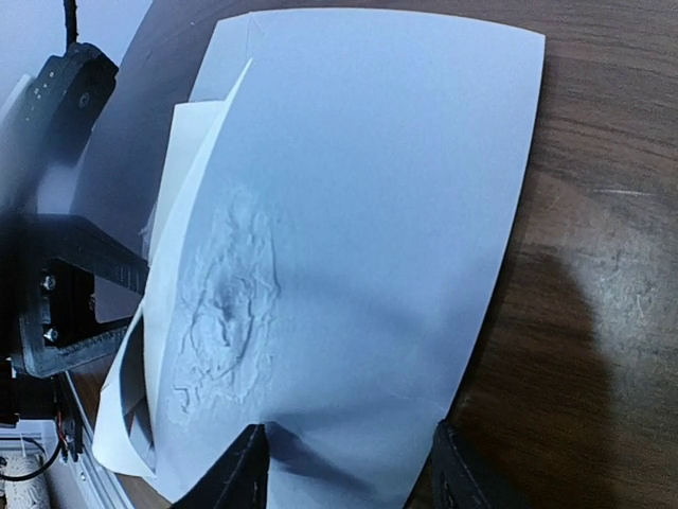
Report the depth value at the surface at <152, 163>. Measure in cm. Round it. Don't use digits.
Answer: Twenty-five centimetres
Range to the surface at <364, 379> (cm)? Round it. Don't use digits.
Answer: Ten centimetres
Give me the range from the camera to the surface at <305, 185>. Measure in cm. Round it. Don't use digits.
Answer: Eleven centimetres
Which is closer: the surface at <66, 304>, the surface at <127, 141>?
Answer: The surface at <66, 304>
